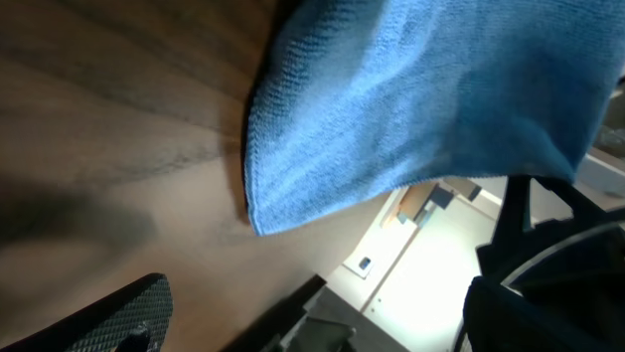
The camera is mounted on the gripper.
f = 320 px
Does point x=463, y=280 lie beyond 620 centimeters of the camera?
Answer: no
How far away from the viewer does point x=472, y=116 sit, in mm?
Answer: 206
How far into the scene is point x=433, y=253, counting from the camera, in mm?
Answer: 3216
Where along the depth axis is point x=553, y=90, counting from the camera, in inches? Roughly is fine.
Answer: 7
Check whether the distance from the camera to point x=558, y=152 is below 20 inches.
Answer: yes
